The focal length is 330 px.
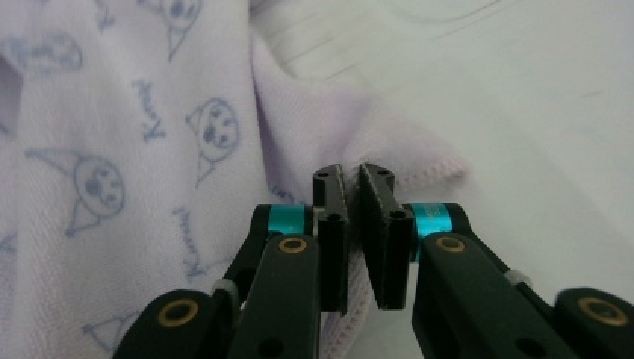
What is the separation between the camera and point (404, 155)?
11.2 cm

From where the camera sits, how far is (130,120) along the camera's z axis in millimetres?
139

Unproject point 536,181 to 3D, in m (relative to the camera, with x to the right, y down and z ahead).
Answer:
(0.080, 0.001, 0.120)

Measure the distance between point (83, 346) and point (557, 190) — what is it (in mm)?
165

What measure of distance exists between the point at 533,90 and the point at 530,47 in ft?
0.073

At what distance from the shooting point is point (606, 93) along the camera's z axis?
5.08 inches

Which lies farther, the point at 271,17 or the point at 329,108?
the point at 271,17

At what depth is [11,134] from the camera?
15.5 centimetres

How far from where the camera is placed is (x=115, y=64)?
0.156 m

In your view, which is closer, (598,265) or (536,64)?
(598,265)

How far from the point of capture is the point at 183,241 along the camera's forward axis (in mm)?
115

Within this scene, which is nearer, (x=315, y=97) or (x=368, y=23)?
(x=315, y=97)

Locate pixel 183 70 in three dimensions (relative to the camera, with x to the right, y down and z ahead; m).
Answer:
(-0.061, -0.050, 0.150)

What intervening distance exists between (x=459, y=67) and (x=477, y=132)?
3.2 centimetres

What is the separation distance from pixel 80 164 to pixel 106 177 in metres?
0.012

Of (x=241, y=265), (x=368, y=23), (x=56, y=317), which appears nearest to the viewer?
(x=241, y=265)

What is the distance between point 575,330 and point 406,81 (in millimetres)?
112

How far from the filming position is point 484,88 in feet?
0.447

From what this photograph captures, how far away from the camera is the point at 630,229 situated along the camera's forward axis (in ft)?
0.361

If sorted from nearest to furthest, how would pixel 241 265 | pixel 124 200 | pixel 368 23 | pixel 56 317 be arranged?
pixel 241 265, pixel 56 317, pixel 124 200, pixel 368 23

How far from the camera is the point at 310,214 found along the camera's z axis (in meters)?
0.088

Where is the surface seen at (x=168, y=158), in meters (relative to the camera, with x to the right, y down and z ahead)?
(-0.059, -0.008, 0.130)

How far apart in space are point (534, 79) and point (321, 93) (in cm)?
8.9
